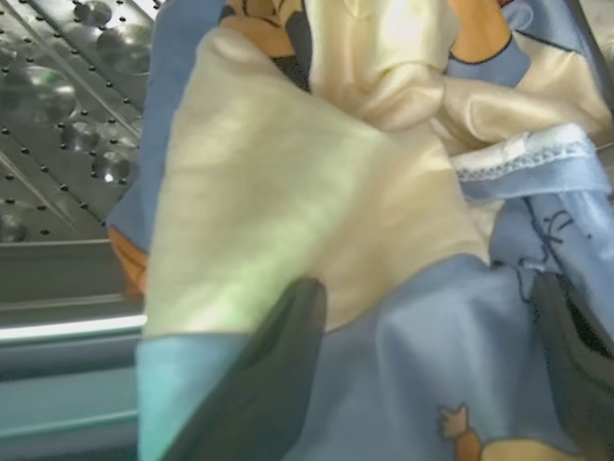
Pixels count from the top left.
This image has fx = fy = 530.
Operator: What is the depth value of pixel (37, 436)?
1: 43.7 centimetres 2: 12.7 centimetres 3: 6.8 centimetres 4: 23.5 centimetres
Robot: 2: 12.7 centimetres
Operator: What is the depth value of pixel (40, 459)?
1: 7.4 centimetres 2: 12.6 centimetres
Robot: 2: 12.6 centimetres
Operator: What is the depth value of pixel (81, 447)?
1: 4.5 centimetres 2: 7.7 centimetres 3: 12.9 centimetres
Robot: 3: 12.9 centimetres
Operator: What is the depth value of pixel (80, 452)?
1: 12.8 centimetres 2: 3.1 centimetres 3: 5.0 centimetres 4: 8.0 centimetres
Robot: 1: 12.8 centimetres
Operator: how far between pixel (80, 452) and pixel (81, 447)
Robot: 0.1 centimetres
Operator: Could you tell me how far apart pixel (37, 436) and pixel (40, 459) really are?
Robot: 0.5 centimetres
